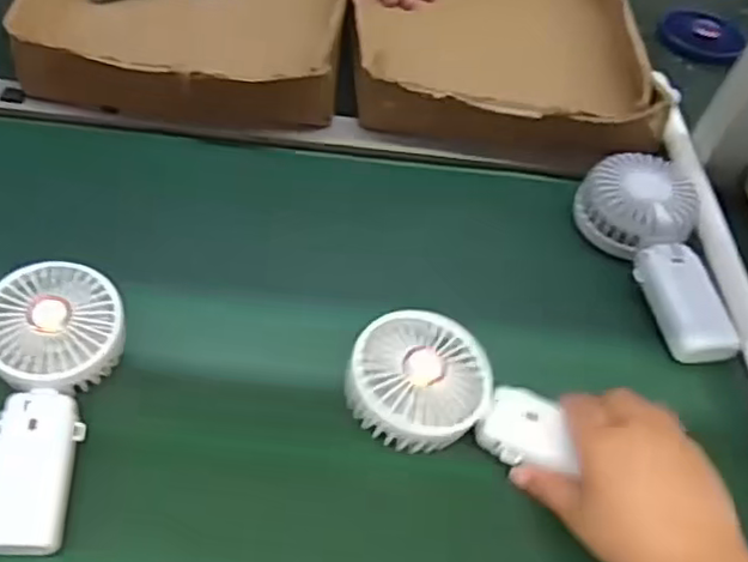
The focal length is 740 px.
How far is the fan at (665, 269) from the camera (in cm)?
57.5
